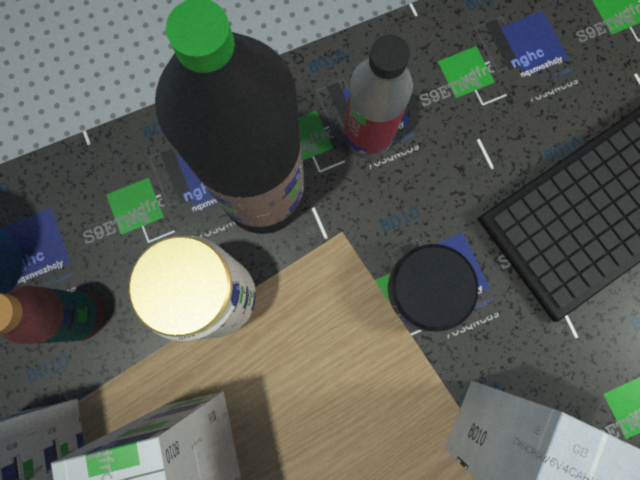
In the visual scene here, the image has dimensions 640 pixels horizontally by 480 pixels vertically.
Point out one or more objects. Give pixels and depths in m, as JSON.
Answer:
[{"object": "jar", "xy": [190, 289], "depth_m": 0.388}, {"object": "bottle", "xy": [49, 315], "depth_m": 0.425}]

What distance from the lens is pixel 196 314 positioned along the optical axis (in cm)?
38.5

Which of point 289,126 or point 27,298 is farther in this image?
point 27,298

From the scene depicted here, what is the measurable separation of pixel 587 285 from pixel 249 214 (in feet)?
1.134

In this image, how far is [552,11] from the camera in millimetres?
590

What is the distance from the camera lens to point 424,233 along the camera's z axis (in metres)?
0.547

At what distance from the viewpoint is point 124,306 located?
0.533 metres

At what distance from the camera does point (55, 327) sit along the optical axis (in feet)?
1.431

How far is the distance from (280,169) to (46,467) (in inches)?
12.65

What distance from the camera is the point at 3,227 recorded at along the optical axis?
545 millimetres

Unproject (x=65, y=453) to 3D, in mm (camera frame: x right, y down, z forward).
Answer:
(-230, 193, 471)

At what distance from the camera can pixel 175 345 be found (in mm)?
525

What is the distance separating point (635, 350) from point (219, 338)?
422 mm

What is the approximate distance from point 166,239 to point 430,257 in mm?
251

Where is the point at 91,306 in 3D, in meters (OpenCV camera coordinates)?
(-0.221, 0.064, 0.505)

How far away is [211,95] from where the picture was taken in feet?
0.902

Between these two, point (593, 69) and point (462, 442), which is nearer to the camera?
point (462, 442)
